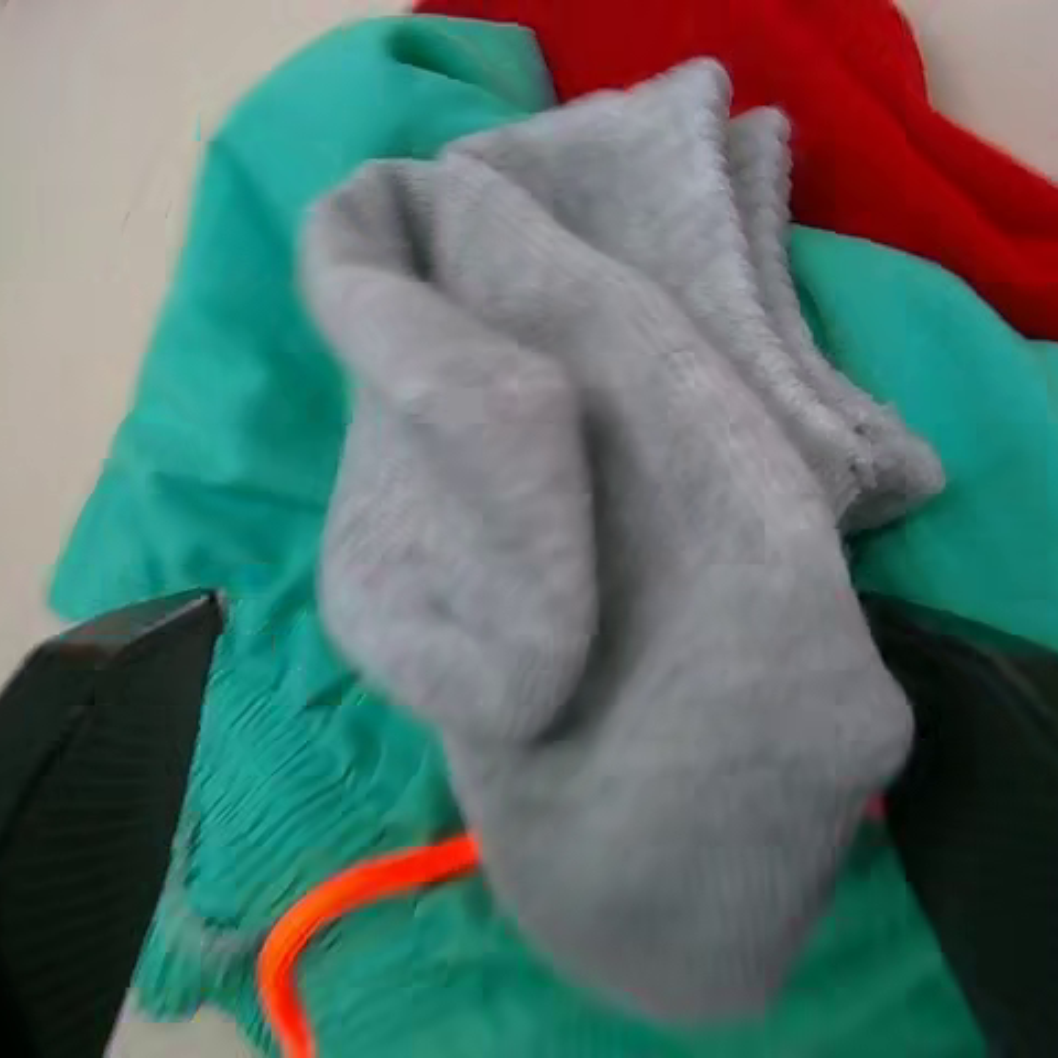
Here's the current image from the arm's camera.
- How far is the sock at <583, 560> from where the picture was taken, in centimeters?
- It's about 7.7 centimeters away.
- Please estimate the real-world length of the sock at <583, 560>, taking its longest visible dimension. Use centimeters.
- Looks like 10.0 centimeters.
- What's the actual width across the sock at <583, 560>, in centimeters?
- Probably around 5.4 centimeters.
